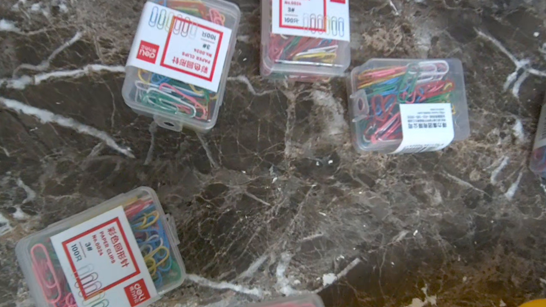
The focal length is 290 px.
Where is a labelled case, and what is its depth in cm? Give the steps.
Pixel: (180, 104)
Opposite edges: (133, 44), (227, 73)
Size in the image = sqrt((227 - 133)^2 + (73 - 44)^2) = 98 px
True size ≈ 5.2 cm
Distance from the camera = focal length * true size / size in the image = 290 * 5.2 / 98 = 15.4 cm
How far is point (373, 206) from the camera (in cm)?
19.2
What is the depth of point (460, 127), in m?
0.18
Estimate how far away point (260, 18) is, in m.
0.19
